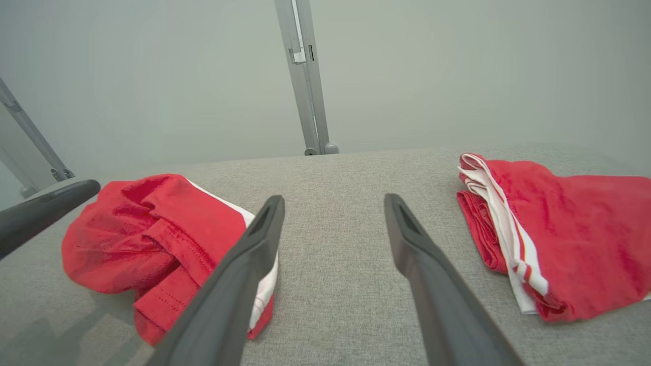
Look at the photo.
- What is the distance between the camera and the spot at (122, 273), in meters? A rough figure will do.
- 0.19m
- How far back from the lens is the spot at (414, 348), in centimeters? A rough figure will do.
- 16cm
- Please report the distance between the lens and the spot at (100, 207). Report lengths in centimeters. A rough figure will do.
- 21cm
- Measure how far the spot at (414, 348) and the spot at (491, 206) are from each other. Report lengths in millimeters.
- 134mm
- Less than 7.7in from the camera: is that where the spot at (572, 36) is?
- no
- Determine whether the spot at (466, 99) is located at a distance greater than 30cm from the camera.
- yes
